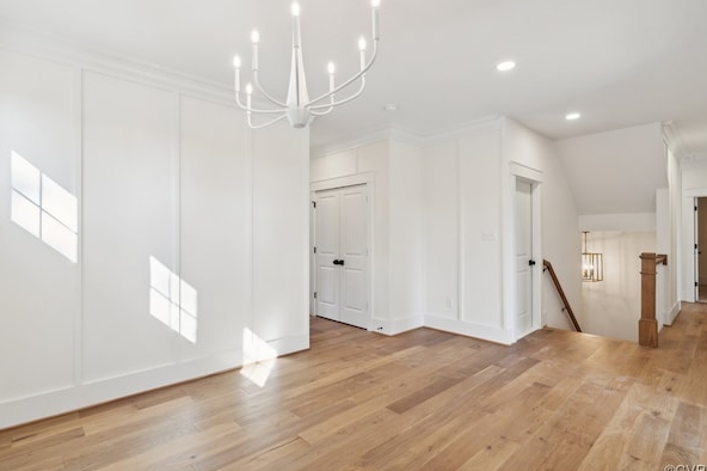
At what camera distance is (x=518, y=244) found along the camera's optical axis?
4.56 meters

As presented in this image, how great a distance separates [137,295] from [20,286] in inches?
28.3

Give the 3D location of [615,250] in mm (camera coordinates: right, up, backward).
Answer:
(5857, -331, -7681)

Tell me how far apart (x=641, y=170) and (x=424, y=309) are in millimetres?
3747

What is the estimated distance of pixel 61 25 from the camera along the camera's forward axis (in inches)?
95.1

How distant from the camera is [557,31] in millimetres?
2443

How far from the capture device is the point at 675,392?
9.26ft

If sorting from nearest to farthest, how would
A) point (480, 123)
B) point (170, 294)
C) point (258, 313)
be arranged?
point (170, 294) → point (258, 313) → point (480, 123)

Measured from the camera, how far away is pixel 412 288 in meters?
4.93

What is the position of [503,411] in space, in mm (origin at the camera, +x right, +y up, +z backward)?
(1117, -1311, -2587)

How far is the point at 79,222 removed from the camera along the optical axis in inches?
105

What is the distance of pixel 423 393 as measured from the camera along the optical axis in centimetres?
289

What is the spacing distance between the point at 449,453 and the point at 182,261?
260 cm

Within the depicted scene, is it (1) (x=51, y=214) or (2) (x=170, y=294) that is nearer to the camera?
(1) (x=51, y=214)

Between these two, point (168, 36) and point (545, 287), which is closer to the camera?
point (168, 36)

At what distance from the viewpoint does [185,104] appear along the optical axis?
3.20m

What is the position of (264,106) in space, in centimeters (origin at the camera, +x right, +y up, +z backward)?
(-95, 138, -370)

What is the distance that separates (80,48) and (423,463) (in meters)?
3.75

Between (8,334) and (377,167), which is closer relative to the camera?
(8,334)

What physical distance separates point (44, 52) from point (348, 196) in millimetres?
3531

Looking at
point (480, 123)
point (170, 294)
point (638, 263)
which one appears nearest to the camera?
point (170, 294)

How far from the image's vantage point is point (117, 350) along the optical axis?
2831 mm

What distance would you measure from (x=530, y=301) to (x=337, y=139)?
3.63 meters
